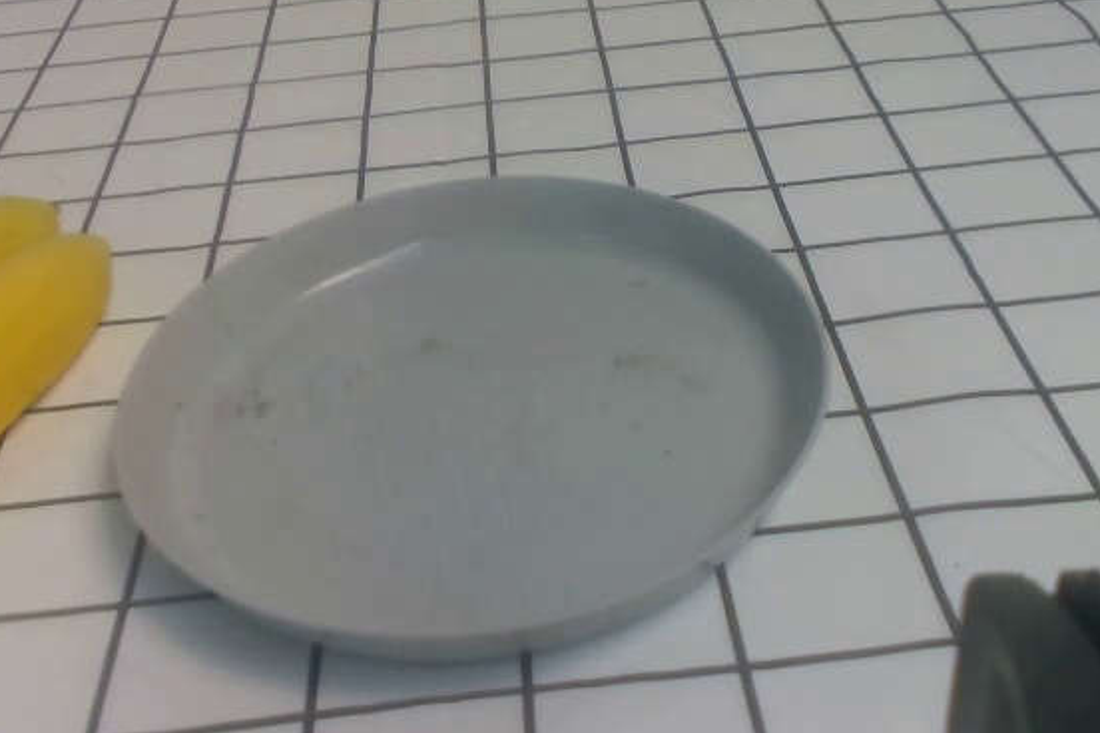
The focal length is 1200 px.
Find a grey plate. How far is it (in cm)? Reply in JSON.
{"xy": [477, 399], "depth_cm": 34.4}
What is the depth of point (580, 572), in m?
0.292
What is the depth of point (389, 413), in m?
0.342
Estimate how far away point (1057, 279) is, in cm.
37.4
